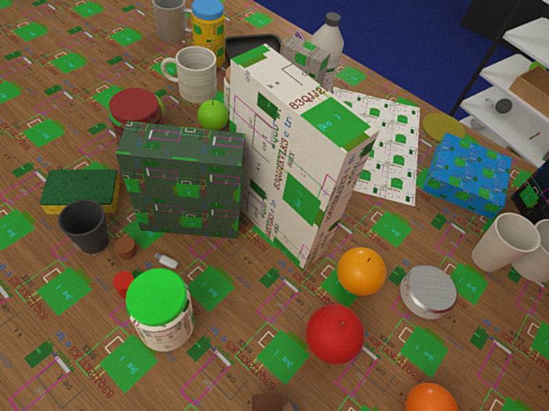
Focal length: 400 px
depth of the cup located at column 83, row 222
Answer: 65.4 cm
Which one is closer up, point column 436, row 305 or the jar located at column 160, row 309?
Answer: the jar located at column 160, row 309
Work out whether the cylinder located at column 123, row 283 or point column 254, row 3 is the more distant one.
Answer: point column 254, row 3
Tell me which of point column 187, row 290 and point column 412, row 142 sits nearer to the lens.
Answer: point column 187, row 290
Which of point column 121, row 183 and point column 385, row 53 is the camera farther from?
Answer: point column 385, row 53
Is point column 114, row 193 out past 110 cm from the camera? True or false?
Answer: false
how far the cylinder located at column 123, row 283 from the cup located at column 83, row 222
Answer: 13.8 cm
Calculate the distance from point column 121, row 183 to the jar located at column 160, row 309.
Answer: 33.0 cm
